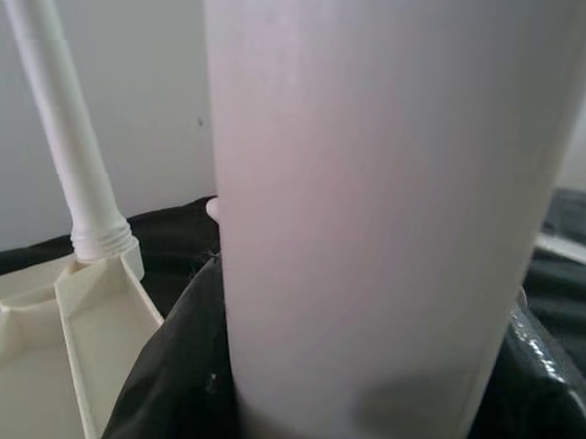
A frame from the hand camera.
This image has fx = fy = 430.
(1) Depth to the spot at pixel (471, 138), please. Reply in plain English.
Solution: As far as I can tell, the spot at pixel (471, 138) is 4.7 centimetres from the camera.
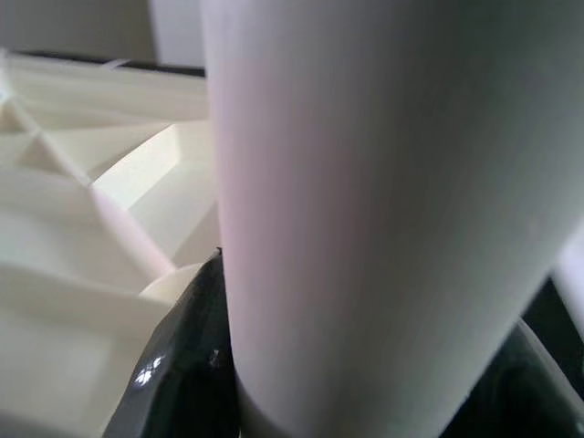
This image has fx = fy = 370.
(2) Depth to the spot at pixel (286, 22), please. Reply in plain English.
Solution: As far as I can tell, the spot at pixel (286, 22) is 4.1 centimetres from the camera.
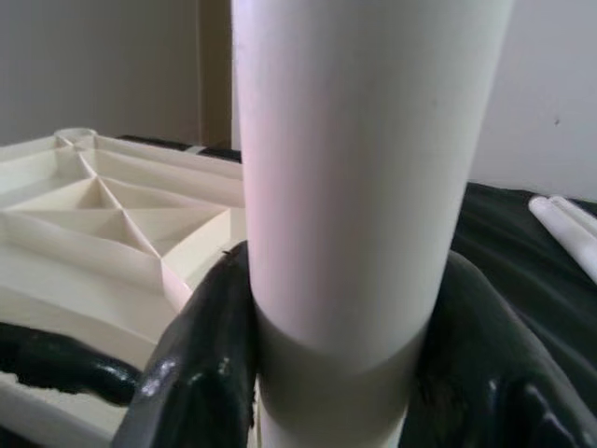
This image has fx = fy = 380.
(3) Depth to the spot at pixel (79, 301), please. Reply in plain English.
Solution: As far as I can tell, the spot at pixel (79, 301) is 23.8 centimetres from the camera.
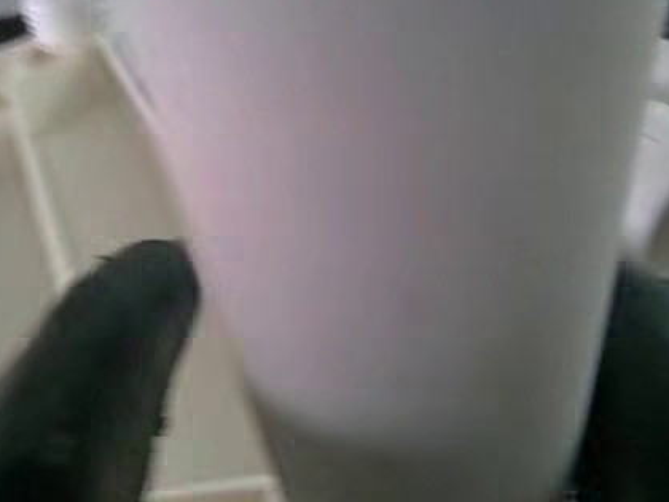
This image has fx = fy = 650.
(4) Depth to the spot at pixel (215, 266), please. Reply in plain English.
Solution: As far as I can tell, the spot at pixel (215, 266) is 6.2 centimetres from the camera.
